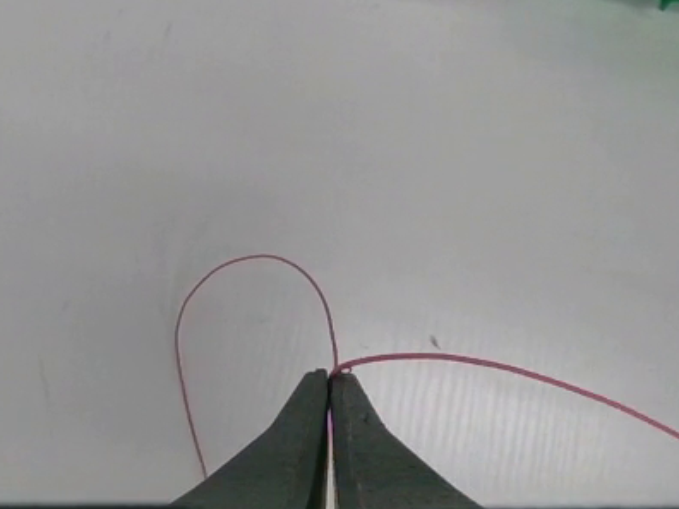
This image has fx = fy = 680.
depth from camera for the surface at x=640, y=240
Use cm. 33.3 centimetres
What distance separates the surface at x=402, y=204 from the camera? Use cm. 32.8 centimetres
How long would a straight line from the surface at x=566, y=240 to the surface at x=415, y=369 be? Use cm. 9.7 centimetres
Work out how far the surface at x=566, y=240 is from the camera's viewpoint. Use cm. 33.1 centimetres
